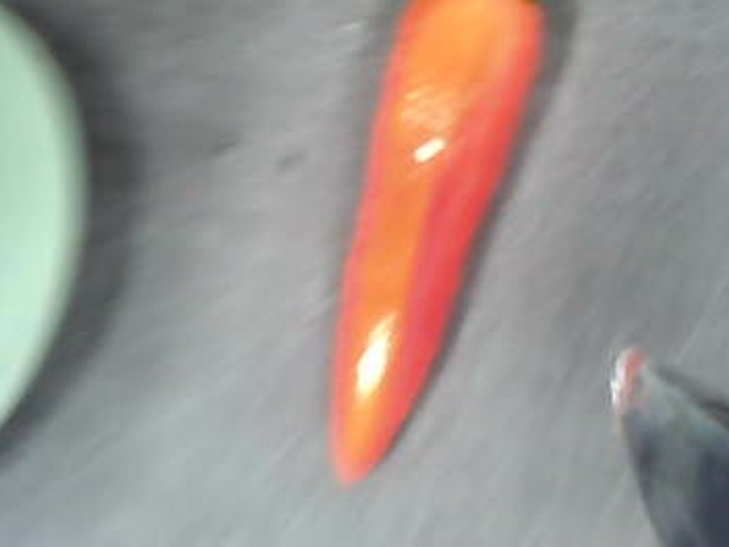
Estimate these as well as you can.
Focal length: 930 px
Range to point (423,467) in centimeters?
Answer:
Roughly 26.6 cm.
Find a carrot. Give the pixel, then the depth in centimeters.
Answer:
(429,210), 25.0 cm
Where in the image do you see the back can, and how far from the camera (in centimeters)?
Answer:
This photo doesn't show any back can.
